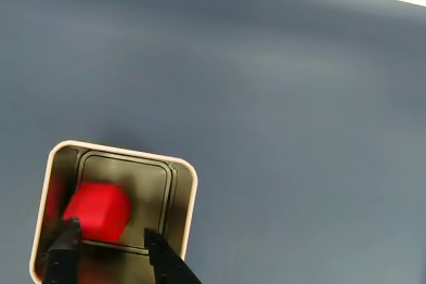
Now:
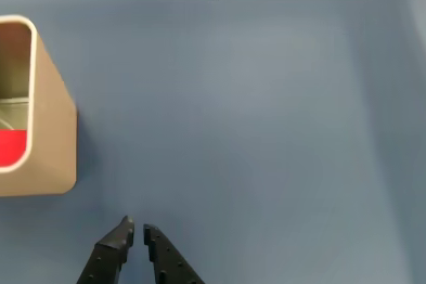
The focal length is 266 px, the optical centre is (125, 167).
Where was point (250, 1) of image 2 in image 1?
[405, 41]
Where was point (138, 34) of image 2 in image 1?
[268, 55]
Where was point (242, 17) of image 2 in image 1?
[388, 60]
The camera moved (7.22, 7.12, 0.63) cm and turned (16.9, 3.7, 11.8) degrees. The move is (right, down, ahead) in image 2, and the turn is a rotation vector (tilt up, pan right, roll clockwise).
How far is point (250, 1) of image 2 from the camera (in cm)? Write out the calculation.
In image 1: (405, 41)
Lens distortion: too large to triangulate
Estimated depth ~ 22.8 cm
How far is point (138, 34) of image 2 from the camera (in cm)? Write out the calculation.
In image 1: (268, 55)
Lens distortion: small
With the camera's turn undone = (268, 55) rotated by (-16.9, -3.7, -11.8) degrees = (220, 119)
Disparity in y = 119 - 34 = 85 px
Pixels from centre = 119 - 167 = -48 px
Depth = (focal length * move down - pixels from centre * move ahead) / disparity = (266 * 7.12 - (-48) * 0.63) / 85 = (1893.92 - (-30.24)) / 85 = 1924.16 / 85 = 22.6 cm
